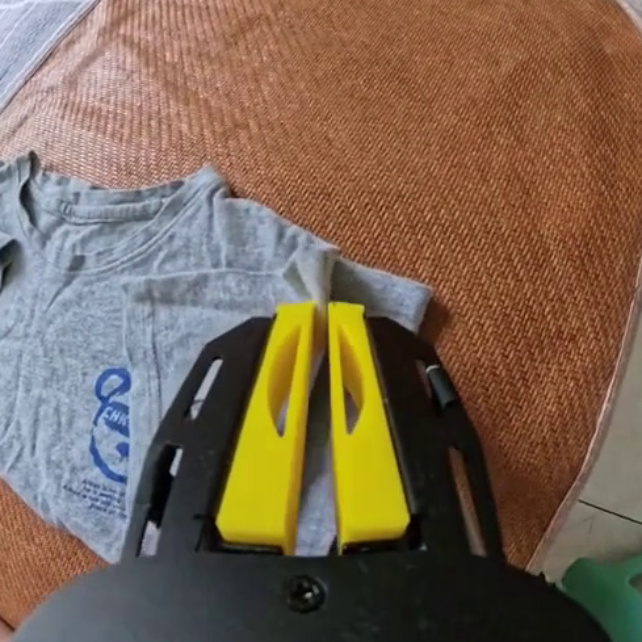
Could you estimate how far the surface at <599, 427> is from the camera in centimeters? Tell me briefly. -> Depth: 21.3cm.
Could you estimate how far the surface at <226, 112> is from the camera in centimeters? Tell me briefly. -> Depth: 29.4cm.
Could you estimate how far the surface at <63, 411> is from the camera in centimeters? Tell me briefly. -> Depth: 24.8cm.
